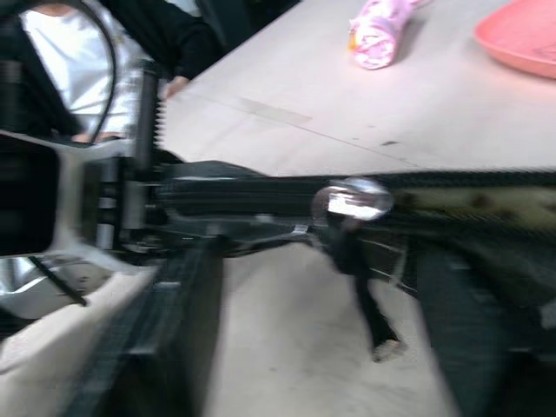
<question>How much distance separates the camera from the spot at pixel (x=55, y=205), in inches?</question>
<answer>5.0in, roughly.</answer>
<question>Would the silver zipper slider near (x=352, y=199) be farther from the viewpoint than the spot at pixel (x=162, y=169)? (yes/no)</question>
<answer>no</answer>
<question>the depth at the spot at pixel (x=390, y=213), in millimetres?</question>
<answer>Roughly 78mm from the viewpoint.</answer>
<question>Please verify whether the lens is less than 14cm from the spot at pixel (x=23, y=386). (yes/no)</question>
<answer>no</answer>
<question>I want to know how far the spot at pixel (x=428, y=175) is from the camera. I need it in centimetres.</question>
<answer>It's roughly 7.5cm from the lens.</answer>
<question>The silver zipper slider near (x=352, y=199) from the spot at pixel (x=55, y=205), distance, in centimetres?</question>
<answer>~11.0cm</answer>
